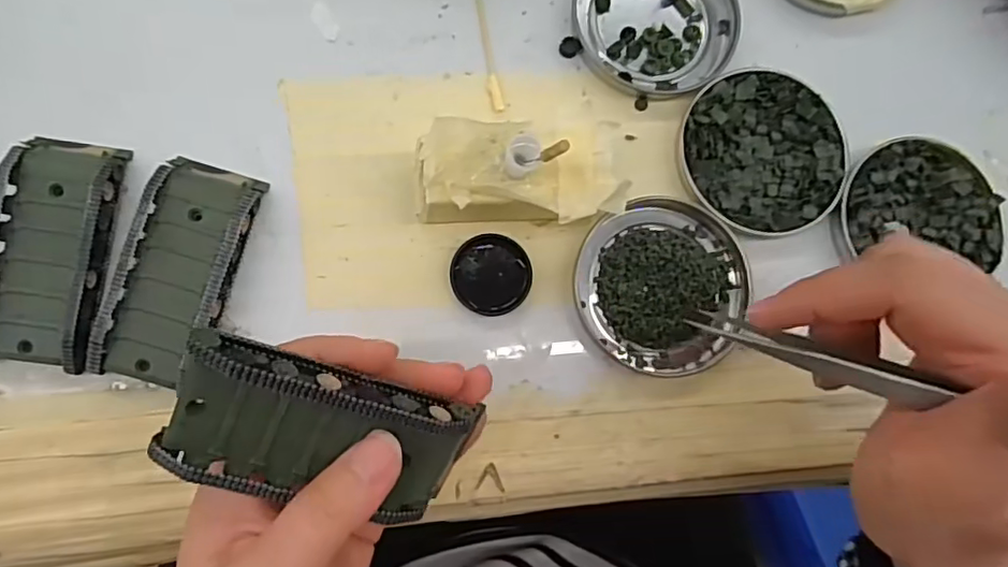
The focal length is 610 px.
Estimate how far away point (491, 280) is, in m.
0.27
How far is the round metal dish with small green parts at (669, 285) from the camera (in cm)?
27.4
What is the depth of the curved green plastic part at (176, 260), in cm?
25.8
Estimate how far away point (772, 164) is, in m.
0.28
